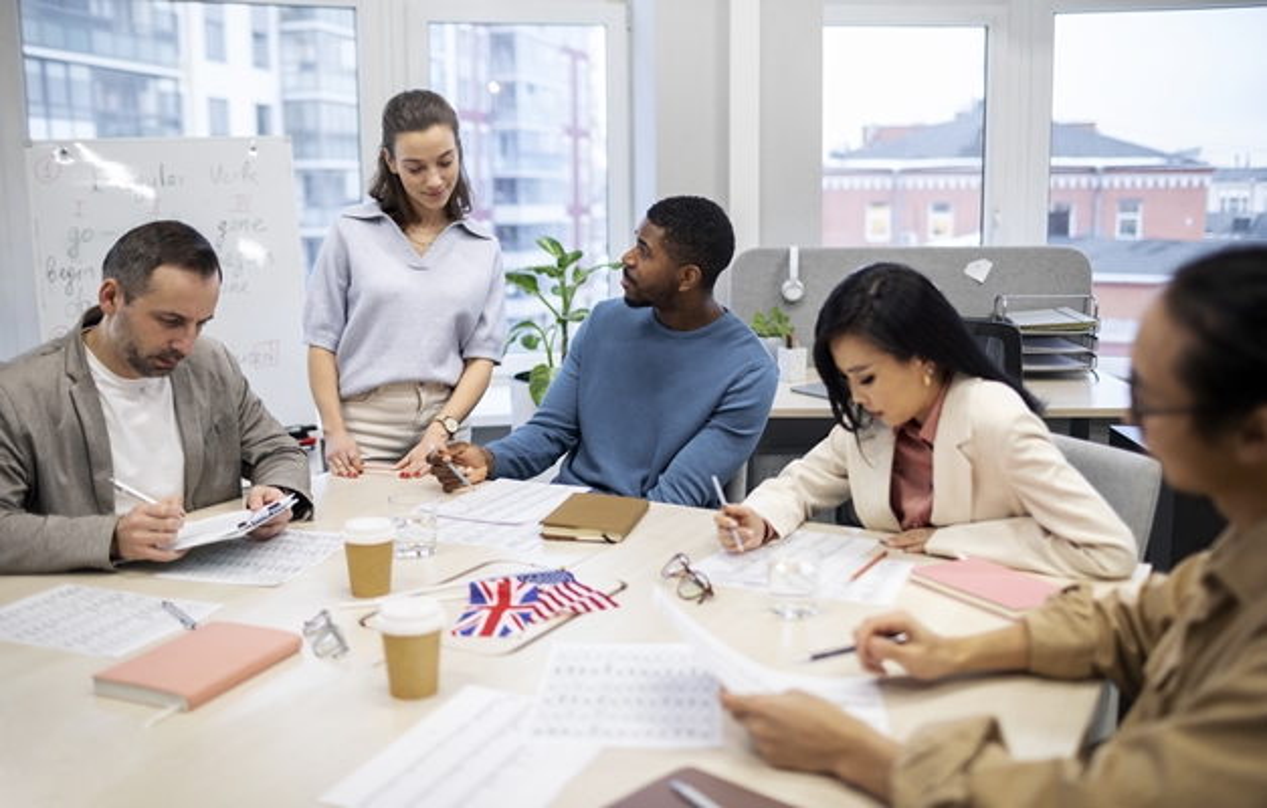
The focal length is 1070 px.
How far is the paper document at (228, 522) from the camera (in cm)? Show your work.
Opposite edges: (174, 540), (292, 507)
Actual size ≈ 19.4 cm
Size in pixels = sqrt((292 - 174)^2 + (540 - 507)^2) = 123 px
Depth = focal length * actual size / size in pixels = 1070 * 19.4 / 123 = 168.8 cm
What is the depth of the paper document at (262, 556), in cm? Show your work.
Opposite edges: (158, 576), (343, 542)
Actual size ≈ 29.3 cm
Size in pixels = sqrt((343 - 158)^2 + (576 - 542)^2) = 188 px
Depth = focal length * actual size / size in pixels = 1070 * 29.3 / 188 = 166.8 cm
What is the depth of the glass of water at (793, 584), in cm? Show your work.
Opposite edges: (793, 553), (793, 618)
Actual size ≈ 8.6 cm
Size in pixels = 618 - 553 = 65 px
Depth = focal length * actual size / size in pixels = 1070 * 8.6 / 65 = 141.6 cm
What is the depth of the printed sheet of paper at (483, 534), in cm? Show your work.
Opposite edges: (437, 531), (541, 538)
Actual size ≈ 17.5 cm
Size in pixels = sqrt((541 - 437)^2 + (538 - 531)^2) = 104 px
Depth = focal length * actual size / size in pixels = 1070 * 17.5 / 104 = 180.0 cm
